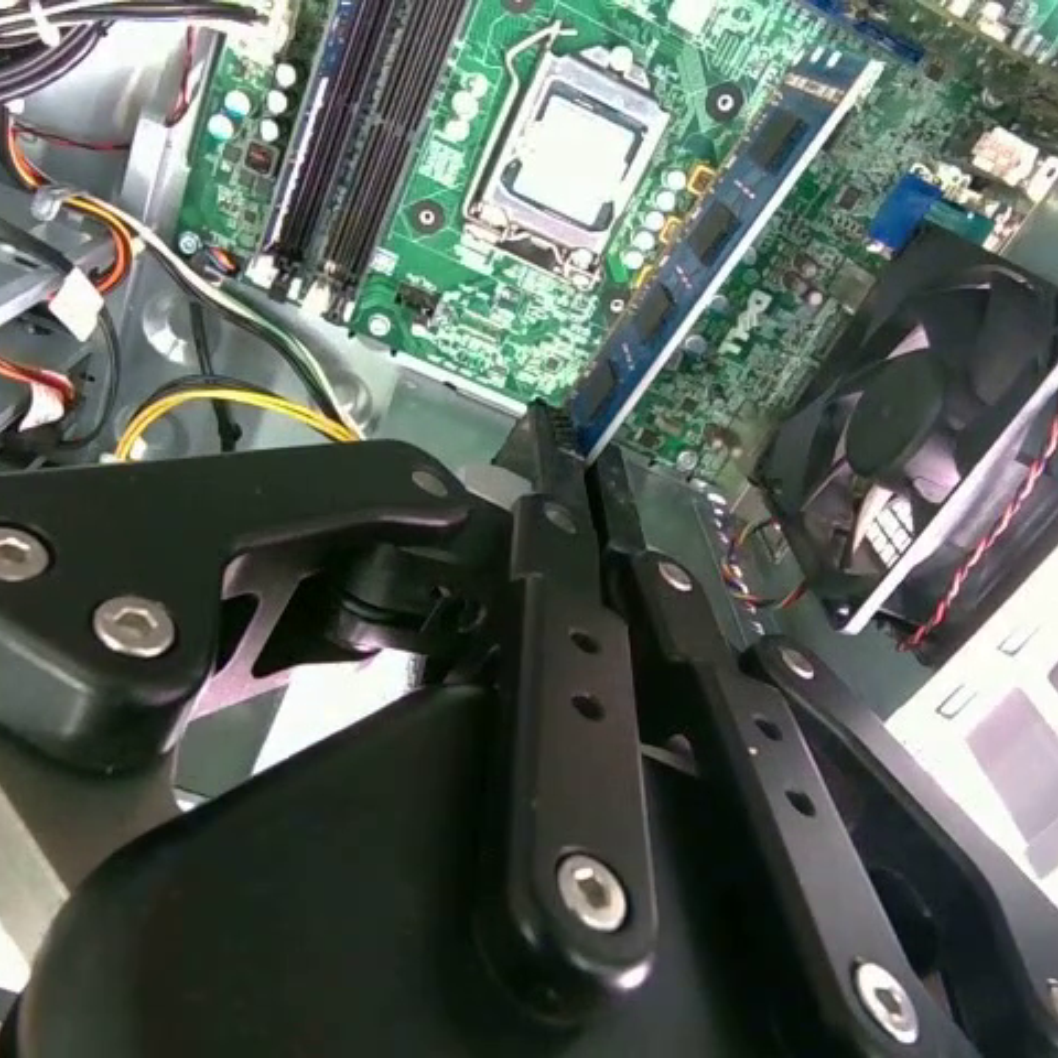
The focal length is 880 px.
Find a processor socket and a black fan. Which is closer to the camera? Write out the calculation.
Processor socket: pixel (569, 144), depth ~ 28.6 cm
Black fan: pixel (920, 419), depth ~ 22.1 cm
Comparison: 22.1 < 28.6
Answer: black fan
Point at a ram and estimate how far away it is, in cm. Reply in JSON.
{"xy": [732, 219], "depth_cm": 15.1}
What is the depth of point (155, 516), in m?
0.085
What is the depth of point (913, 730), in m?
0.215
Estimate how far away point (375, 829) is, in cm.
6.9
